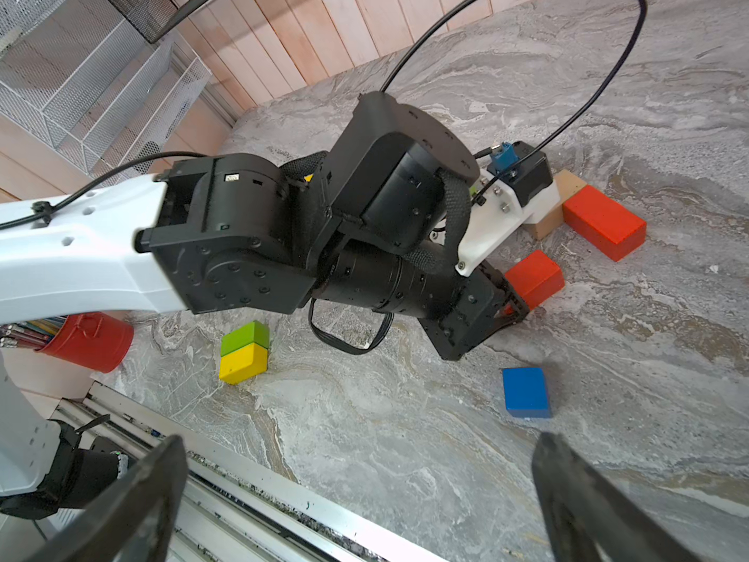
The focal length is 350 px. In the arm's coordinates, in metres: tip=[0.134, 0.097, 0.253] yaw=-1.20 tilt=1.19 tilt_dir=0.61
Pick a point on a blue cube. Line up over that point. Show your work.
Blue cube: at (525, 392)
Going straight down, the gripper lands at: (534, 514)
Offset right in the picture ≈ 0.018 m, after correcting for the viewing angle (in raw pixels, the point is left of the landing spot)
Offset up in the picture ≈ 0.072 m
Picture right, in the arm's axes = (cos(yaw), sin(yaw)) = (cos(-1.20), sin(-1.20)) = (0.362, -0.932)
Picture up, in the arm's axes = (-sin(yaw), cos(yaw)) = (0.932, 0.362)
Move = offset right × picture right + offset up × picture up = 0.018 × (0.362, -0.932) + 0.072 × (0.932, 0.362) = (0.074, 0.009) m
New position = tip + move = (0.134, 0.097) + (0.074, 0.009) = (0.208, 0.106) m
Length of the move = √(0.074² + 0.009²) = 0.075 m
Lined up to begin with (within 0.02 m)? 0.075 ≥ 0.02, so no
